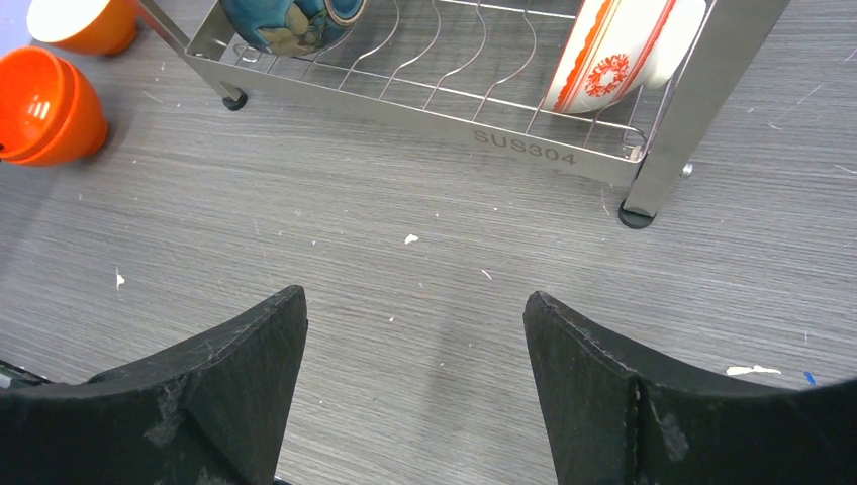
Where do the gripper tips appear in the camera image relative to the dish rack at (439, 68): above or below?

below

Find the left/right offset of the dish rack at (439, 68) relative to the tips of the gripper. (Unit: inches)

right: 0.7 inches

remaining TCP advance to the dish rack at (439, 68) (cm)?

approximately 28.2 centimetres

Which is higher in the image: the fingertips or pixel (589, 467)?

the fingertips

